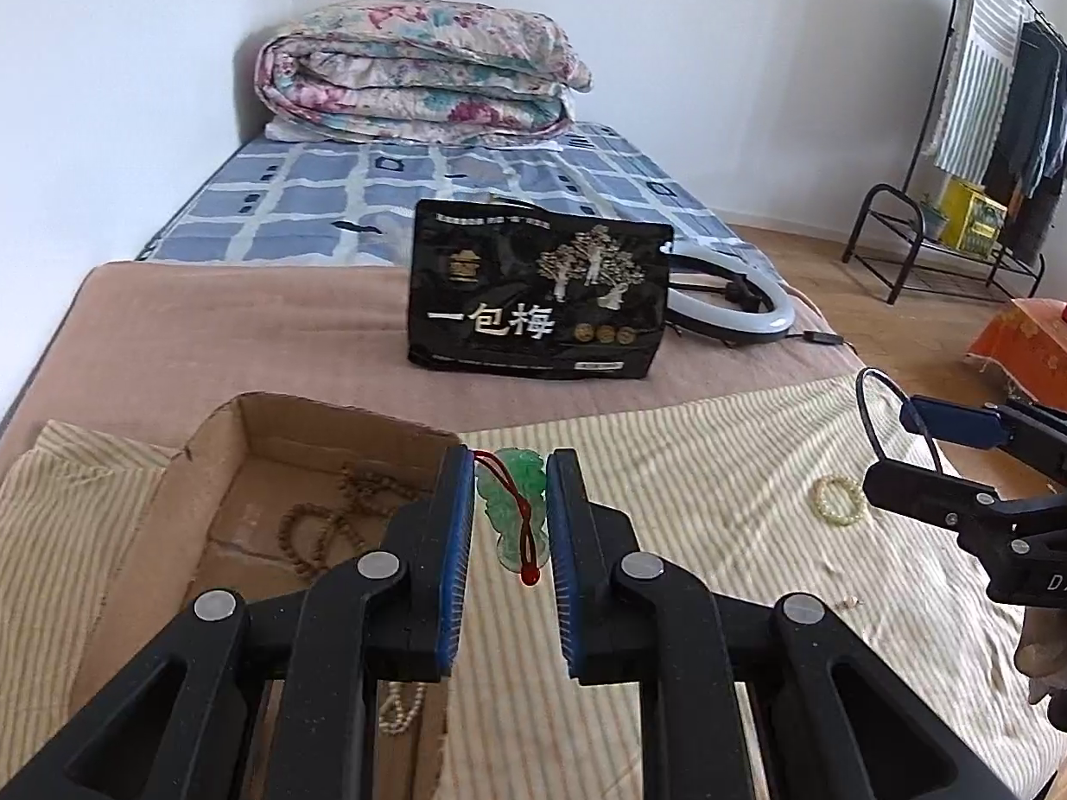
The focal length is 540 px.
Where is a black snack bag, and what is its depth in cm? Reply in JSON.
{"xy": [515, 288], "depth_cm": 47.0}
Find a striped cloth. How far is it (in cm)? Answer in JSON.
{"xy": [69, 506], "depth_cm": 27.3}
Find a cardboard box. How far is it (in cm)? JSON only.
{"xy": [270, 455], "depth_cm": 35.4}
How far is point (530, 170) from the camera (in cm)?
107.2
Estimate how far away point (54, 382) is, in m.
0.366
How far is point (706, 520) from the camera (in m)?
0.373
